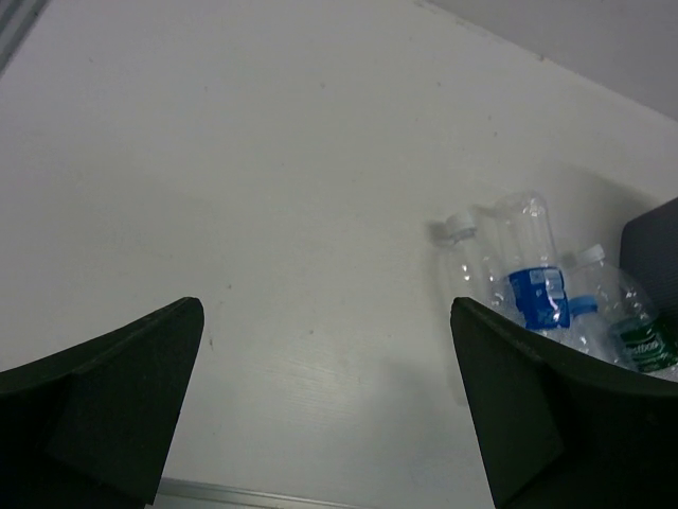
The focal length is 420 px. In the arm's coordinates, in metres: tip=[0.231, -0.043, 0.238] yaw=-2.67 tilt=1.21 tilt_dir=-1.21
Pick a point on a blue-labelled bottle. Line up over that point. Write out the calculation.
Blue-labelled bottle: pixel (530, 284)
Spot straight below the gripper: (258, 359)
Offset right in the image ≈ 0.288 m
Offset up in the image ≈ 0.083 m
Image right, in the arm's axes = (cos(yaw), sin(yaw)) = (cos(-2.67), sin(-2.67)) = (-0.891, -0.454)
Image up, in the arm's axes = (-sin(yaw), cos(yaw)) = (0.454, -0.891)
Move = offset right × image right + offset up × image up = 0.288 × (-0.891, -0.454) + 0.083 × (0.454, -0.891) = (-0.219, -0.205) m
New position = tip + move = (0.231, -0.043) + (-0.219, -0.205) = (0.012, -0.248) m
Distance to move = √((-0.219)² + (-0.205)²) = 0.300 m
Lined up before moving (within 0.02 m)? 0.300 ≥ 0.02, so no
